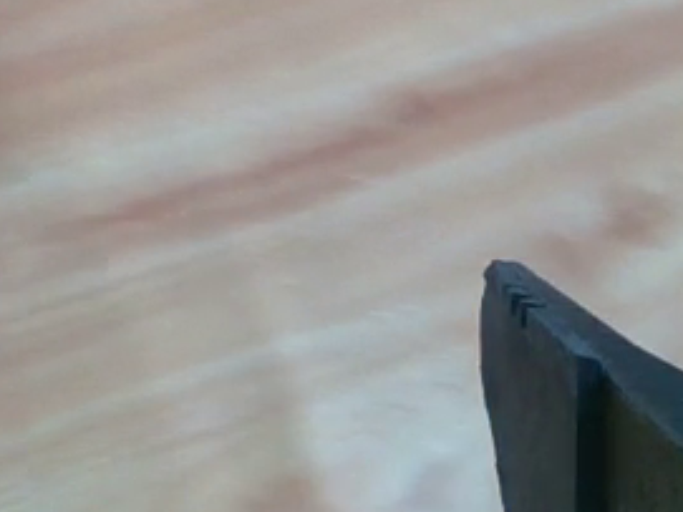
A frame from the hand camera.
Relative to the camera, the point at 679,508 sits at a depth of 8.2 cm.
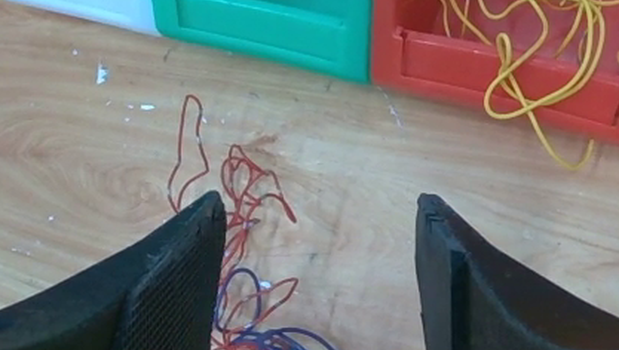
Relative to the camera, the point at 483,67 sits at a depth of 25.5 cm.
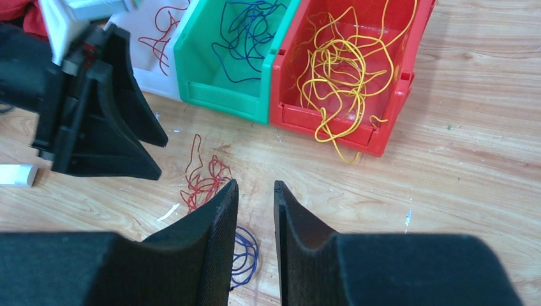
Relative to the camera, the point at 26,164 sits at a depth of 38.3 cm.
